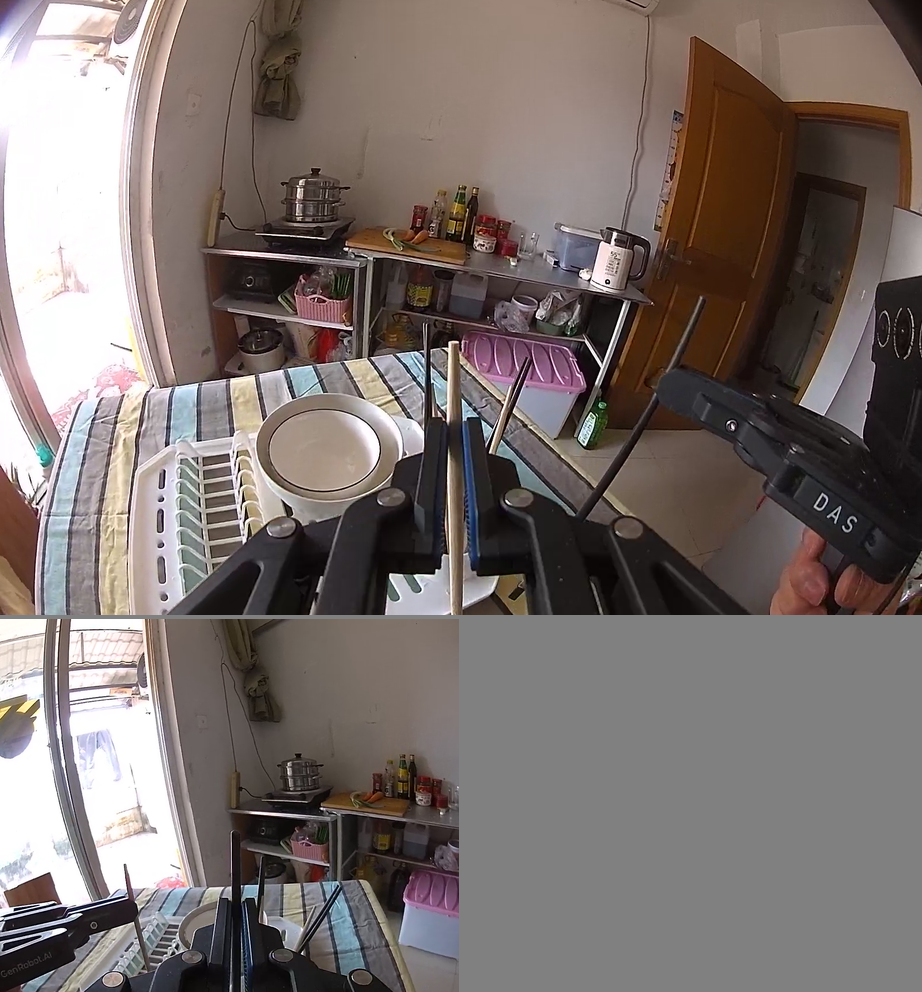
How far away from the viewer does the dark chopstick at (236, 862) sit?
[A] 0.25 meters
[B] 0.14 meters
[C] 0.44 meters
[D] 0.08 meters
B
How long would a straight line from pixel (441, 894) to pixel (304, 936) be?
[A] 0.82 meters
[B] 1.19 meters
B
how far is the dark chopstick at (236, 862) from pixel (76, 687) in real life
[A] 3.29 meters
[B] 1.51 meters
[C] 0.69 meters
A
